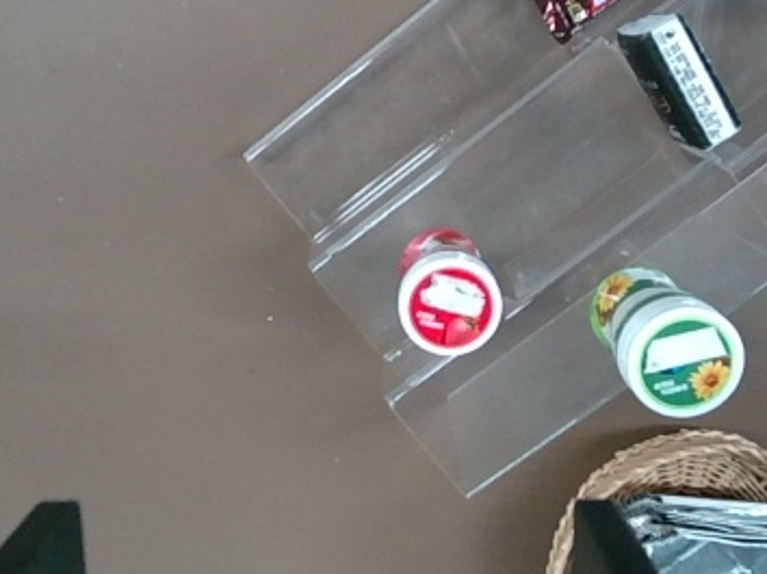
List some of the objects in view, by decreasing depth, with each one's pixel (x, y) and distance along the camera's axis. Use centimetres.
1. chocolate candy bar: [666, 57]; 43.3 cm
2. white red round container: [449, 299]; 40.5 cm
3. white green round container: [672, 349]; 37.5 cm

